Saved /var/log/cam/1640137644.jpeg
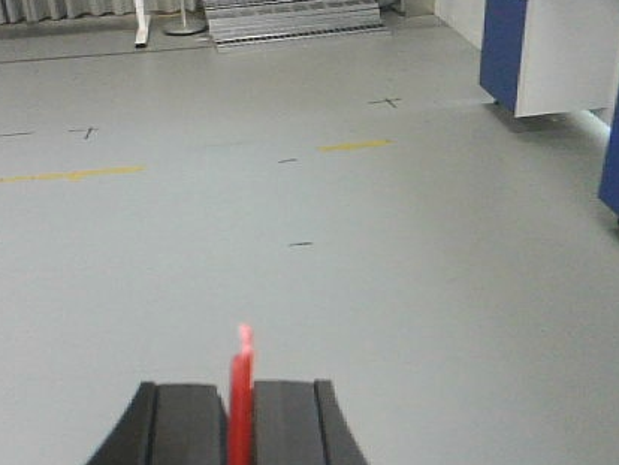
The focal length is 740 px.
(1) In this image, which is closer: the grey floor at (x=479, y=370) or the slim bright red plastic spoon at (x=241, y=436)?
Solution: the slim bright red plastic spoon
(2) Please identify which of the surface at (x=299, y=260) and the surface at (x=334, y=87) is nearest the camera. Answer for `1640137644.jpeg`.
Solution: the surface at (x=299, y=260)
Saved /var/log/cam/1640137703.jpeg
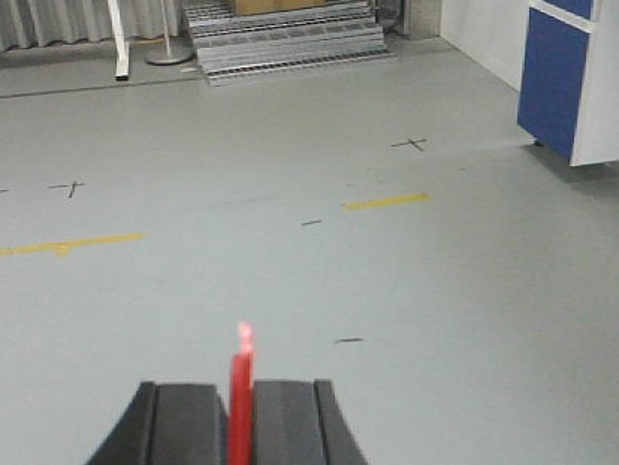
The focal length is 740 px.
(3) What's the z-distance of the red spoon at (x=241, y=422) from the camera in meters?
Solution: 0.10 metres
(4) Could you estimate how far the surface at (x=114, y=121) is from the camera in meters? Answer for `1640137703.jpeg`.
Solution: 3.11 metres
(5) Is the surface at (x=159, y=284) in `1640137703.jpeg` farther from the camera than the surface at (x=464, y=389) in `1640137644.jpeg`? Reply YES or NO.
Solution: YES
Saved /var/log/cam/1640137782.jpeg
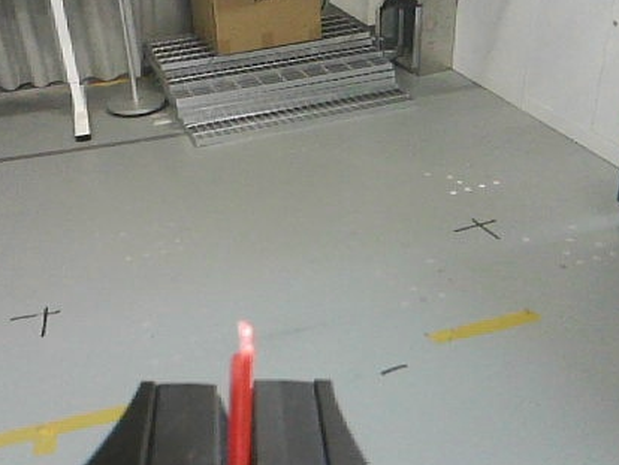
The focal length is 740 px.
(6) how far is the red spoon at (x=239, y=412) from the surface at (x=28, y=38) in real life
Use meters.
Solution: 3.53 metres
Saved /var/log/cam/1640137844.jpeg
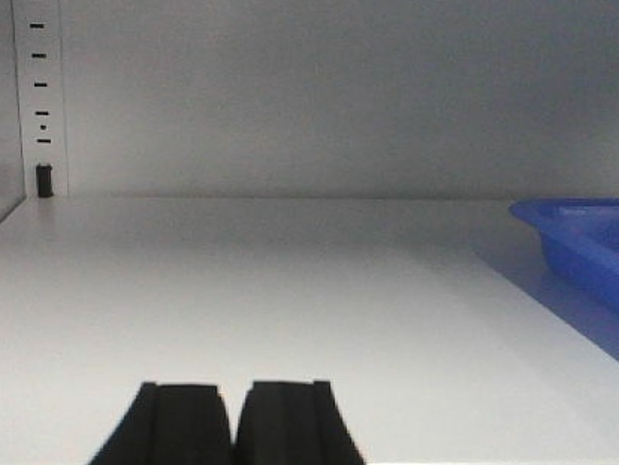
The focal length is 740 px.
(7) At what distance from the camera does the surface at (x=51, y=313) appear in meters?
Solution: 0.31 metres
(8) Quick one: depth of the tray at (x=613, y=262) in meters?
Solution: 0.32 metres
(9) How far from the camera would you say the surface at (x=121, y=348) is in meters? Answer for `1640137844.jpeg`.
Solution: 0.28 metres
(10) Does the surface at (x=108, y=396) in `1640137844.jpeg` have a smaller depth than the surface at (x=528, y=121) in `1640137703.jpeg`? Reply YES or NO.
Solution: YES
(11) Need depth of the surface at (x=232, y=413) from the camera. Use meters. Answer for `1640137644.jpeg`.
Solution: 0.10 metres
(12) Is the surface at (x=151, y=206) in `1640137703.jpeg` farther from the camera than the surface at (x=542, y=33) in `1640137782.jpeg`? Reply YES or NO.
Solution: NO
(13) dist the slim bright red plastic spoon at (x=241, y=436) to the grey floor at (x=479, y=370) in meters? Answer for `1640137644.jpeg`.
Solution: 1.64 metres
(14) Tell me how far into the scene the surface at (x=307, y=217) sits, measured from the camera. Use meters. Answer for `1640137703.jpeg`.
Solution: 2.32 metres
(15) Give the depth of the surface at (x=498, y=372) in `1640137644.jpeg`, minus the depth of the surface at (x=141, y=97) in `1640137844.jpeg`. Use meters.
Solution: 1.14 metres
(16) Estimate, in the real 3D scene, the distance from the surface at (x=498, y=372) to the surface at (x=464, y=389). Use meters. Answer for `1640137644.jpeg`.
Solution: 0.10 metres
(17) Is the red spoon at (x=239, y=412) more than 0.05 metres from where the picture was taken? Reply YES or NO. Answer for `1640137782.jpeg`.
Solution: YES
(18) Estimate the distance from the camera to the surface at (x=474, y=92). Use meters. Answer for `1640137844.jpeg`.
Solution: 0.56 metres
